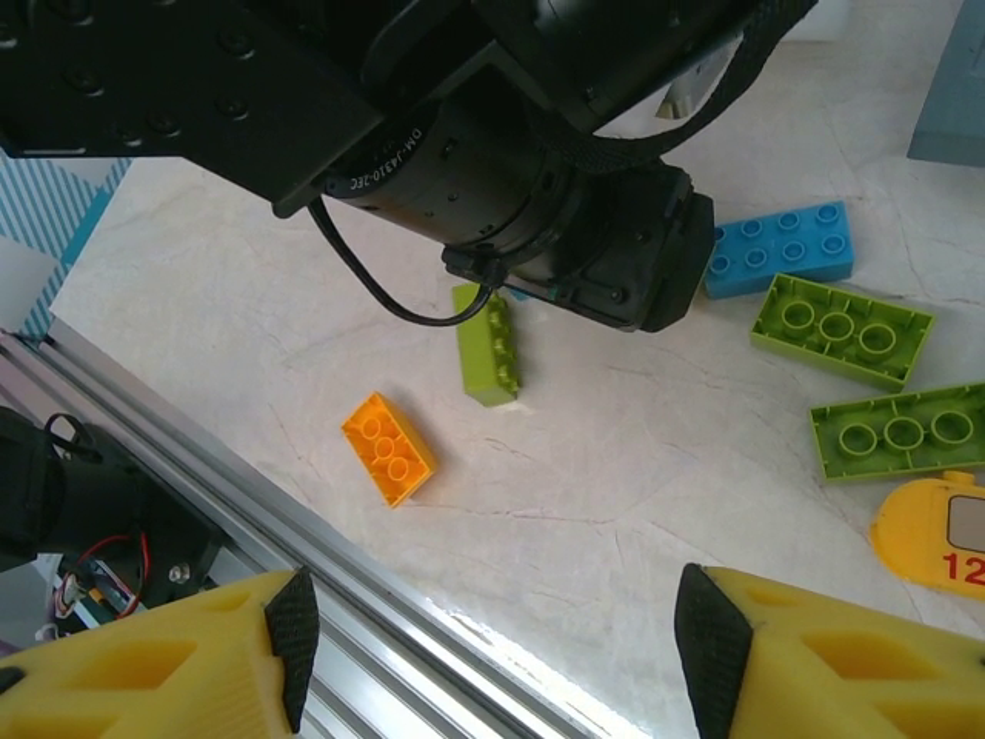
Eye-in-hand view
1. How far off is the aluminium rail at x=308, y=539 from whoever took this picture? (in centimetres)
Depth: 37.5 cm.
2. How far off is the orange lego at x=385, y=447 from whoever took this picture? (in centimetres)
Depth: 34.9 cm.
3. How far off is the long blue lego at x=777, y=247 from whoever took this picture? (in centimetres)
Depth: 28.1 cm.
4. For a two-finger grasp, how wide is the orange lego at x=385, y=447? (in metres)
Just about 0.036 m.
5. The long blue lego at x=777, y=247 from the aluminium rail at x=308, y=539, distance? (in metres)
Somewhere around 0.310 m.
